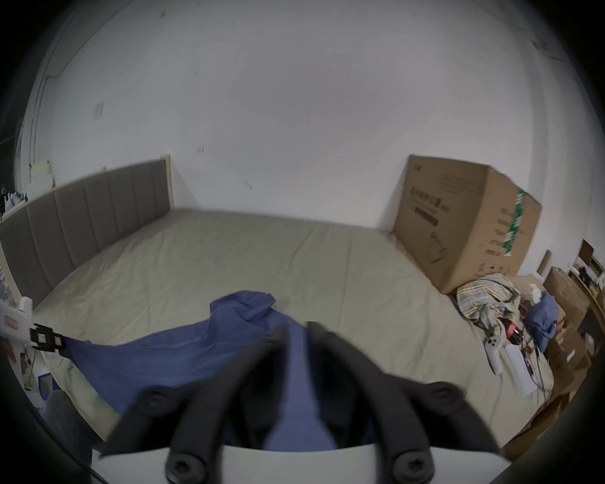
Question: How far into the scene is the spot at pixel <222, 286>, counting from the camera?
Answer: It's about 499 mm away.

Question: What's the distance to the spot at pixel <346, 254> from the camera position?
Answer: Close to 752 mm.

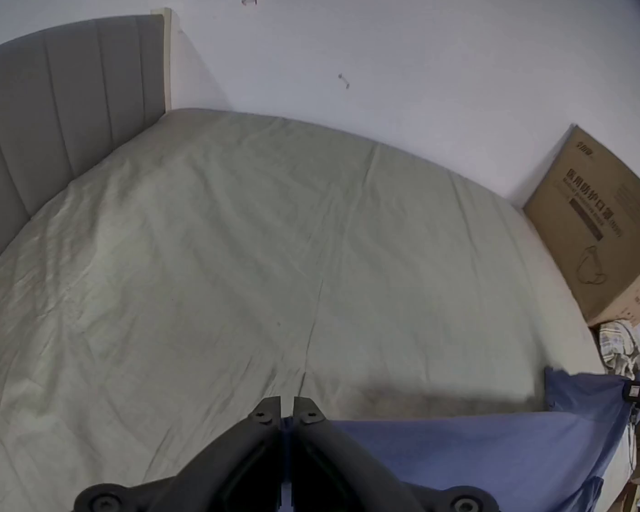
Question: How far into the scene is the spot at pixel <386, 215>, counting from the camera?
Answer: It's about 484 mm away.

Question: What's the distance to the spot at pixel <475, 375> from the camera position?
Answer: Close to 292 mm.

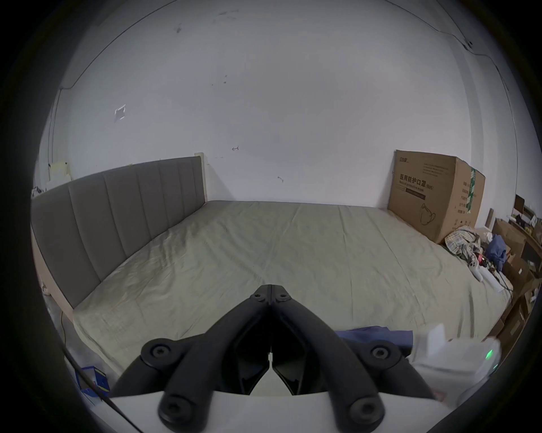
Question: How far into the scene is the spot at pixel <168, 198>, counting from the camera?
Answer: It's about 720 mm away.

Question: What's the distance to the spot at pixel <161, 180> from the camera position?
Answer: Close to 652 mm.

